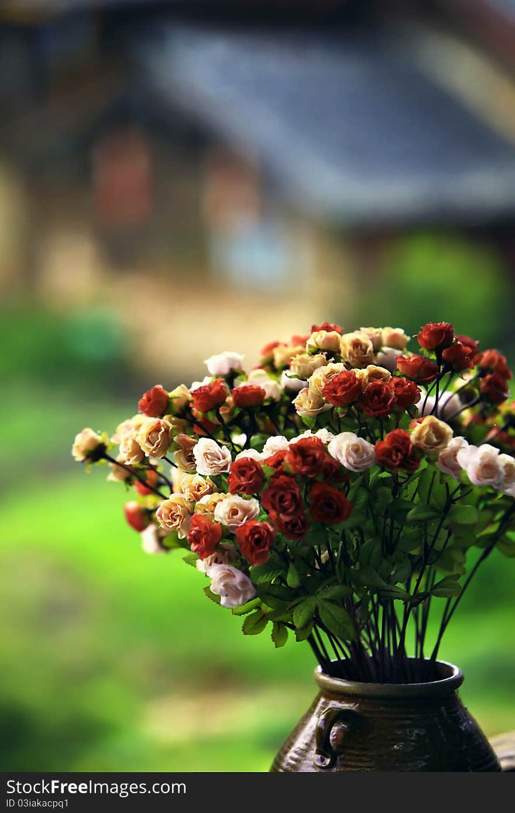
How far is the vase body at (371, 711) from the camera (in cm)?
151.1
